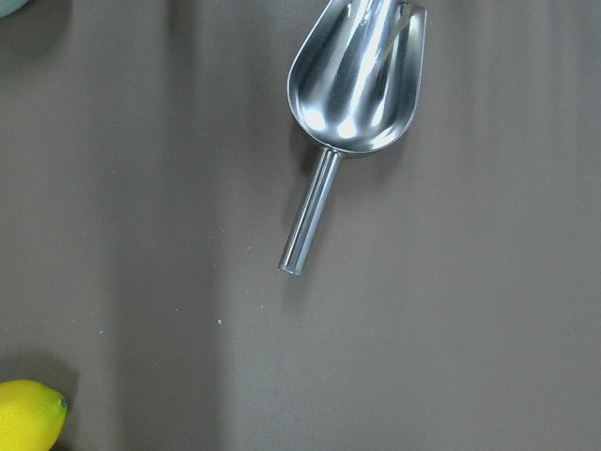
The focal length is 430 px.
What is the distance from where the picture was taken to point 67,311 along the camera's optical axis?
1.185ft

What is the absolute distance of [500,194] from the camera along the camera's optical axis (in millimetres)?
374

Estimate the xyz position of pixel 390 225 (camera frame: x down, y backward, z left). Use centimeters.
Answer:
(0.1, -37.1, -7.5)

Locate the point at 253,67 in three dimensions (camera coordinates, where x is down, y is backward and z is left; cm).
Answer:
(-13.1, -36.2, 4.0)

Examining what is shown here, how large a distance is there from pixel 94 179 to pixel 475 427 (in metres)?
0.39

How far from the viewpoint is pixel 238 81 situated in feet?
1.19

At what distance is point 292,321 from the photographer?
370 millimetres

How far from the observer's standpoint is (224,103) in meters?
0.36

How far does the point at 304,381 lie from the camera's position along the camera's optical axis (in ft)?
1.22

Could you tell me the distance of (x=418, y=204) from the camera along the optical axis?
371 mm

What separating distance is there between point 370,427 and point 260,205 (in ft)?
0.70

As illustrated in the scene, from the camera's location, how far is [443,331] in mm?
376

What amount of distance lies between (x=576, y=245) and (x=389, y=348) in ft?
0.61

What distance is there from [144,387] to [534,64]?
432 mm

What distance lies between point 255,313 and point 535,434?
0.885 ft

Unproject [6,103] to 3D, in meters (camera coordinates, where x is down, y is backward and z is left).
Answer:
(-0.098, -0.354, 0.242)

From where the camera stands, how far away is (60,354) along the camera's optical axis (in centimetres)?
36.2

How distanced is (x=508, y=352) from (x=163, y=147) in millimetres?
344
